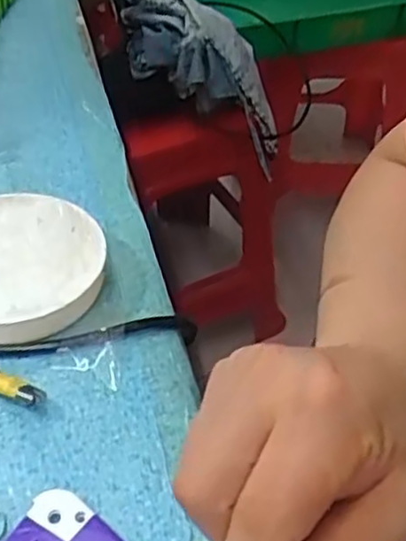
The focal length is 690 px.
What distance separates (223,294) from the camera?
3.992 feet

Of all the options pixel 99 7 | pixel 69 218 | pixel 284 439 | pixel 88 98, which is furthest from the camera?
pixel 99 7

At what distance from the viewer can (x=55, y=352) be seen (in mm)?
372

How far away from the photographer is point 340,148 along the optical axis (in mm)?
1728

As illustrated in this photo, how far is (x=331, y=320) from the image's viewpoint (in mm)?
309

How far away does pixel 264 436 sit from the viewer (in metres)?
0.21

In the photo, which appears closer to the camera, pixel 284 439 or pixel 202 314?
pixel 284 439

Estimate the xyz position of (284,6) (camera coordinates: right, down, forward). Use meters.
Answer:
(0.164, -0.534, 1.377)

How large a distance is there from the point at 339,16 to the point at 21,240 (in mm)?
937

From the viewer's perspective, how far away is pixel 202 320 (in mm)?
1232

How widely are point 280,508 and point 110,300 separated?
8.94 inches

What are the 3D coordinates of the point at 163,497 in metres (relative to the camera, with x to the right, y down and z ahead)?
(-0.018, 0.105, 0.329)

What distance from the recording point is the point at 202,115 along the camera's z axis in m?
0.99

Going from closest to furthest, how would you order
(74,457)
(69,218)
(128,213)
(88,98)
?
(74,457), (69,218), (128,213), (88,98)

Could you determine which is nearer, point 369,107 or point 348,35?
point 348,35

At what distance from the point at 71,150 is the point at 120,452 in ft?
0.82

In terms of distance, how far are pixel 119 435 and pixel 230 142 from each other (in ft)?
2.29

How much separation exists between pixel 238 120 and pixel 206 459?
2.716ft

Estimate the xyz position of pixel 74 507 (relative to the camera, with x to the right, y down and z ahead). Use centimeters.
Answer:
(-5.8, 10.6, 31.8)

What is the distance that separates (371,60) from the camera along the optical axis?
1.31 m

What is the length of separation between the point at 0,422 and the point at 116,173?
0.20m

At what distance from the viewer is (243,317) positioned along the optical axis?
4.382 ft
